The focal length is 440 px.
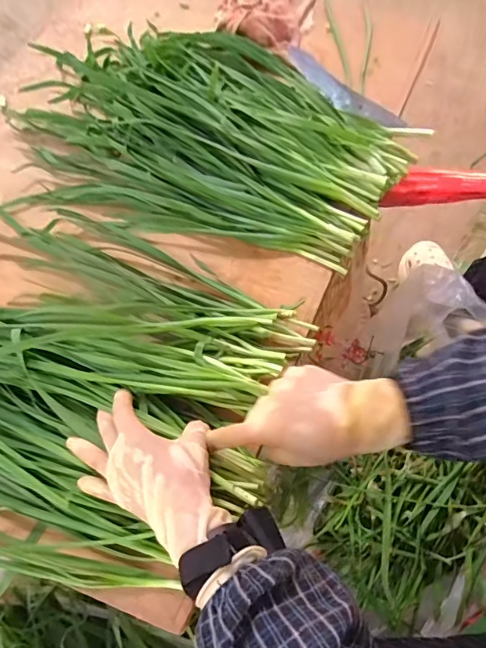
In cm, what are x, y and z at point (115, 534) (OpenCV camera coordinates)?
(-12.0, 20.1, 40.2)

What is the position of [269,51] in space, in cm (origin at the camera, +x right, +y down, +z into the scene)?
(4.6, -37.2, 71.6)

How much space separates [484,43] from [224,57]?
3.363 feet

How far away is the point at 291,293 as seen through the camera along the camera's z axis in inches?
20.88

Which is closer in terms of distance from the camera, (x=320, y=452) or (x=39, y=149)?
(x=320, y=452)

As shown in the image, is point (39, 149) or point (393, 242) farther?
point (393, 242)

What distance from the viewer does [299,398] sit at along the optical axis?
352 mm

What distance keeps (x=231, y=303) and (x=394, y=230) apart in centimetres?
64.2

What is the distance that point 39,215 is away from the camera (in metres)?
0.633

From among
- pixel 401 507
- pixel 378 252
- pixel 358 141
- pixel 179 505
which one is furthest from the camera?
pixel 378 252

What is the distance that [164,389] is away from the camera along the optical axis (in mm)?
442

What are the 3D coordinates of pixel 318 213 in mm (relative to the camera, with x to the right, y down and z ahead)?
(92, -123, 548)

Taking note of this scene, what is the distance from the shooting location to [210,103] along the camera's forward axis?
620 millimetres

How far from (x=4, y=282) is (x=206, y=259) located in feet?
0.806

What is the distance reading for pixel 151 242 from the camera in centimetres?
59.0

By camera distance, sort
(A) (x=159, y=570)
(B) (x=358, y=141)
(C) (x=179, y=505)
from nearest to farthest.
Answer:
(C) (x=179, y=505) → (A) (x=159, y=570) → (B) (x=358, y=141)

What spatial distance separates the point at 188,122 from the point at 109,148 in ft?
0.376

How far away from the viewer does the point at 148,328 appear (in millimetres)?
483

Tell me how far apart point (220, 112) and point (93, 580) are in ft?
1.795

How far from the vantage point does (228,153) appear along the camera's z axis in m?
0.591

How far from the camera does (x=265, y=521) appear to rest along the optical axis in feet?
1.175

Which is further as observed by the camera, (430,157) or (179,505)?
(430,157)

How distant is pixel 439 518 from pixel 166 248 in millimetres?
492
